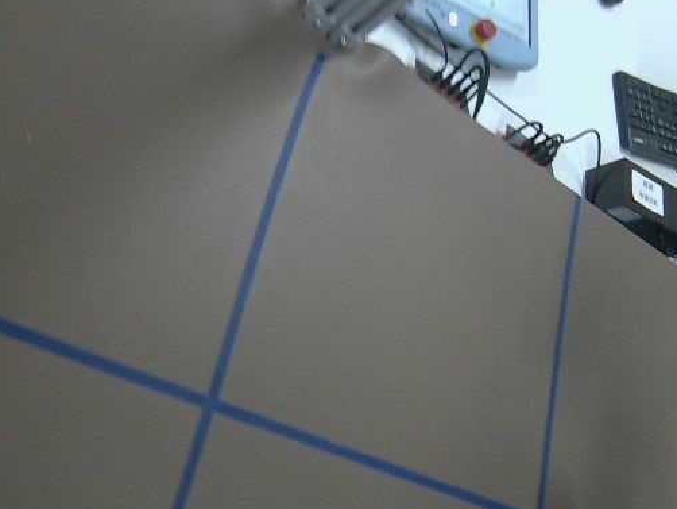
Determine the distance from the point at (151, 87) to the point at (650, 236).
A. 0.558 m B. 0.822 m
B. 0.822 m
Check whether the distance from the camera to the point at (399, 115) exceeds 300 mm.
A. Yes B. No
A. Yes
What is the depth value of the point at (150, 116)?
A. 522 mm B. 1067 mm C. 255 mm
A. 522 mm
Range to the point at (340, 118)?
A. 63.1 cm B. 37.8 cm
A. 63.1 cm
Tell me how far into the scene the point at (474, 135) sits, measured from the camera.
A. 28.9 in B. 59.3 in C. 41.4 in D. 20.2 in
A. 28.9 in
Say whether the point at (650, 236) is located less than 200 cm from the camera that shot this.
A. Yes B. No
A. Yes
